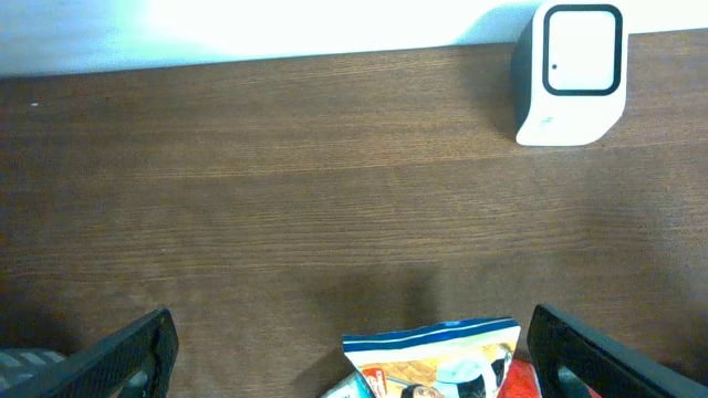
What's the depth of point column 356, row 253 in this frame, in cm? 36.6
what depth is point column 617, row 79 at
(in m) 0.337
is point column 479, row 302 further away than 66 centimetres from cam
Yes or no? no
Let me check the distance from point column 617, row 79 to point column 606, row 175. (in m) 0.103
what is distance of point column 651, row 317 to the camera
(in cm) 34.2
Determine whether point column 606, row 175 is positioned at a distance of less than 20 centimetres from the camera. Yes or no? no
